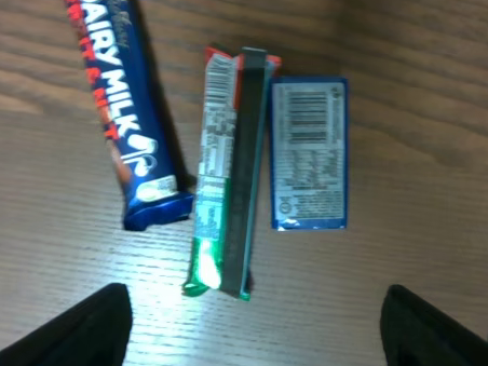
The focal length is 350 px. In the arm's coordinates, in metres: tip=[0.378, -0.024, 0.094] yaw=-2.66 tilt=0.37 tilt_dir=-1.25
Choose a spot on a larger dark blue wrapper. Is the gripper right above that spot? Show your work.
Larger dark blue wrapper: at (100, 11)
Going straight down, the gripper lands at: (241, 228)
Error right in the image ≈ -0.067 m
Error up in the image ≈ 0.106 m
Image right, in the arm's axes = (cos(yaw), sin(yaw)) = (cos(-2.66), sin(-2.66)) = (-0.886, -0.463)
Image up, in the arm's axes = (-sin(yaw), cos(yaw)) = (0.463, -0.886)
Move = error right * image right + error up * image up = -0.067 * (-0.886, -0.463) + 0.106 * (0.463, -0.886) = (0.108, -0.063) m
Target = tip + move = (0.378, -0.024) + (0.108, -0.063) = (0.486, -0.087) m
Distance to move = sqrt(0.108^2 + (-0.063)^2) = 0.125 m
Lined up (within 0.02 m)? 0.125 >= 0.02, so no
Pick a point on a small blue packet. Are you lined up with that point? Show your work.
Small blue packet: at (309, 98)
Going straight down, the gripper lands at: (241, 228)
Error right in the image ≈ 0.033 m
Error up in the image ≈ 0.066 m
Image right, in the arm's axes = (cos(yaw), sin(yaw)) = (cos(-2.66), sin(-2.66)) = (-0.886, -0.463)
Image up, in the arm's axes = (-sin(yaw), cos(yaw)) = (0.463, -0.886)
Move = error right * image right + error up * image up = 0.033 * (-0.886, -0.463) + 0.066 * (0.463, -0.886) = (0.001, -0.074) m
Target = tip + move = (0.378, -0.024) + (0.001, -0.074) = (0.379, -0.098) m
Distance to move = sqrt(0.001^2 + (-0.074)^2) = 0.074 m
Lined up (within 0.02 m)? 0.074 >= 0.02, so no
